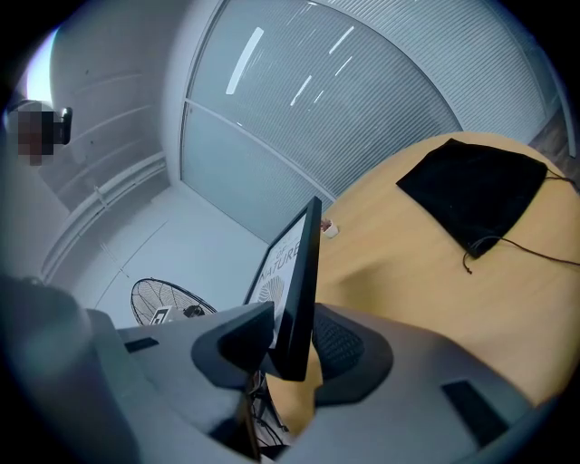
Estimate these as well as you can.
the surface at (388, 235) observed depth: 11.8 in
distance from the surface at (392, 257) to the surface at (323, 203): 38.9 in
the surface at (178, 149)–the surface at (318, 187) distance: 66.5 in
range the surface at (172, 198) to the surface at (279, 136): 72.3 in
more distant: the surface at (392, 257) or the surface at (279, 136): The surface at (279, 136)
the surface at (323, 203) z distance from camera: 46.5 in
